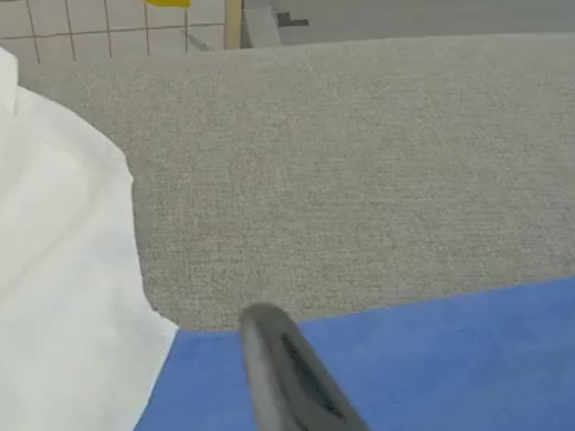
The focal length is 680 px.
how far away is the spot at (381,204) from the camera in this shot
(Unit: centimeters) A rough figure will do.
29 cm
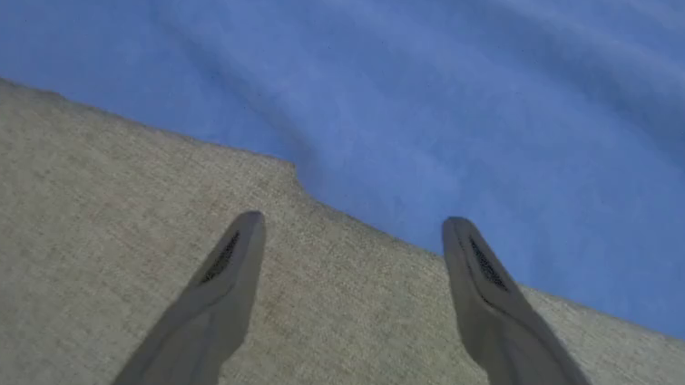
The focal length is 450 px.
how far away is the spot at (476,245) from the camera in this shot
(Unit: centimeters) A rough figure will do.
9 cm
